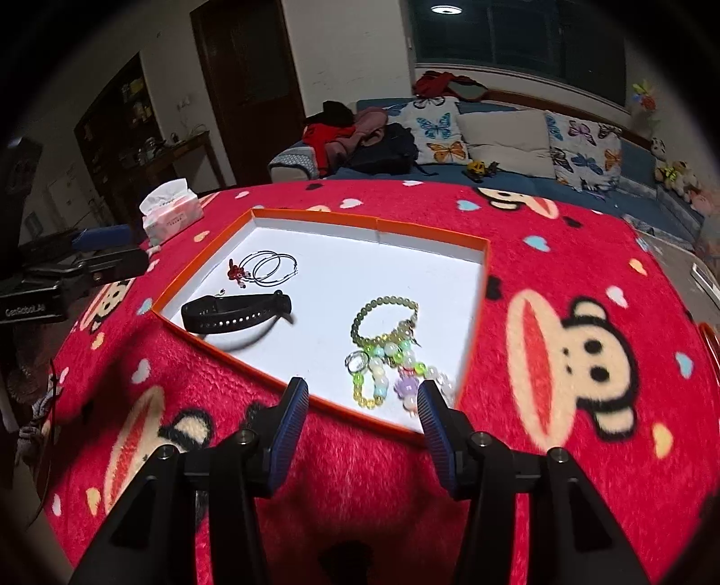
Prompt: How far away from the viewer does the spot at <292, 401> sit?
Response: Roughly 10.0 cm from the viewpoint.

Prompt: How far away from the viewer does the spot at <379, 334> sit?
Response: Roughly 21.4 cm from the viewpoint.

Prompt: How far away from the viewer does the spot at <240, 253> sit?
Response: Roughly 31.8 cm from the viewpoint.

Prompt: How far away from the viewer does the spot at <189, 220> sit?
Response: Roughly 43.0 cm from the viewpoint.

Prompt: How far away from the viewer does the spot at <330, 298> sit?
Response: Roughly 24.8 cm from the viewpoint.

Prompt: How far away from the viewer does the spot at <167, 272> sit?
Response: Roughly 33.6 cm from the viewpoint.

